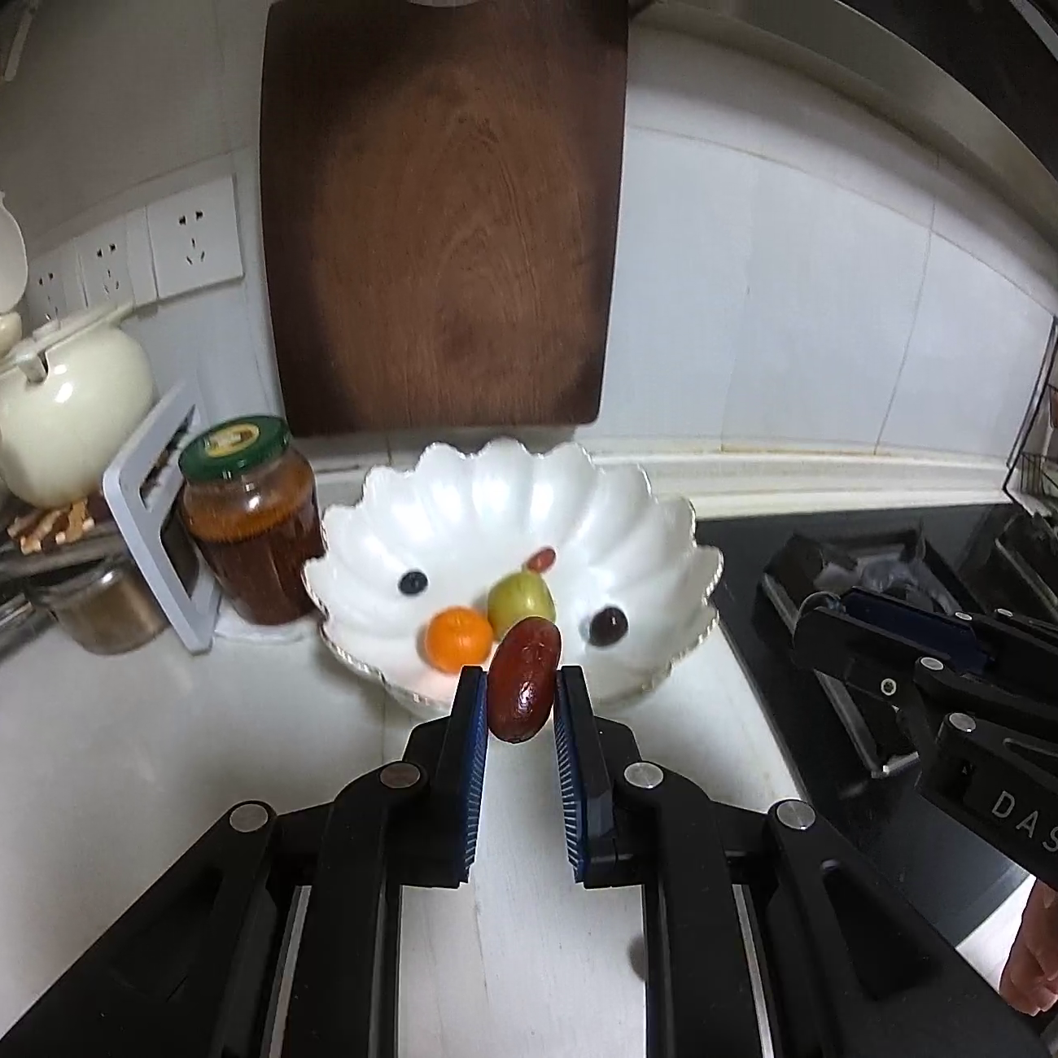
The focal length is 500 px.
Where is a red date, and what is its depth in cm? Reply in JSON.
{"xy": [523, 670], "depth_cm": 11.6}
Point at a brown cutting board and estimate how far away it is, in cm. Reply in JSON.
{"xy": [442, 152], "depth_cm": 26.6}
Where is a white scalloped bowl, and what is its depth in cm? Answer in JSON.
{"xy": [465, 519], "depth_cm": 43.6}
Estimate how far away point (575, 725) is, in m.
0.094
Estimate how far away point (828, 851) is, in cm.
5.3
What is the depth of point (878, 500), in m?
0.521
